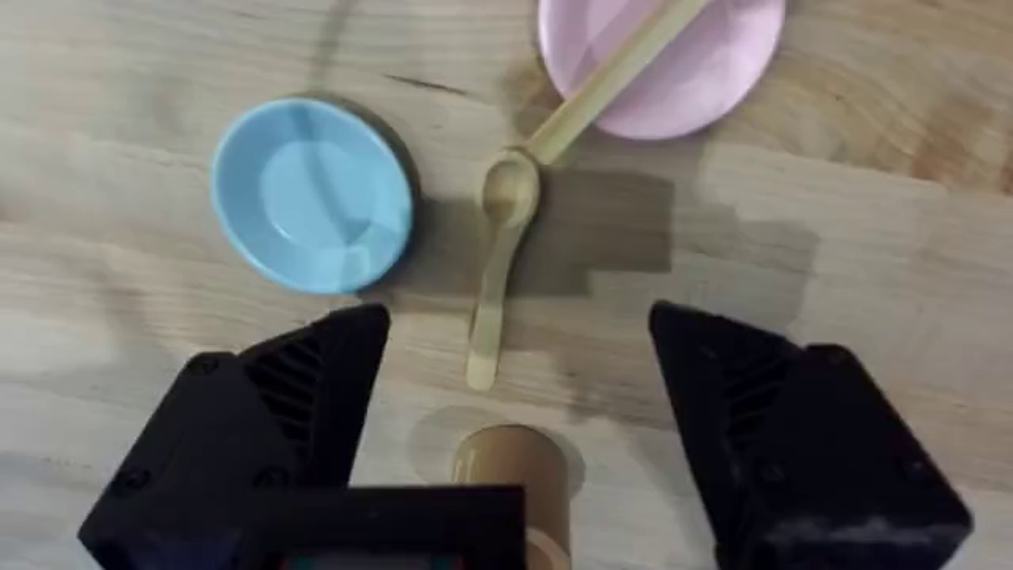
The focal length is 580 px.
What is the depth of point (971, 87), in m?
0.202
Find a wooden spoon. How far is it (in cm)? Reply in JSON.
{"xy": [512, 190], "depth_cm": 22.8}
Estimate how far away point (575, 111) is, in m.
0.196
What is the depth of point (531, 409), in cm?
27.4
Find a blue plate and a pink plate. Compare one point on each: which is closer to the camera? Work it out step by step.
Blue plate: at (311, 189), depth ≈ 23.0 cm
Pink plate: at (701, 76), depth ≈ 19.9 cm
Comparison: 19.9 < 23.0
Closer to the camera: pink plate
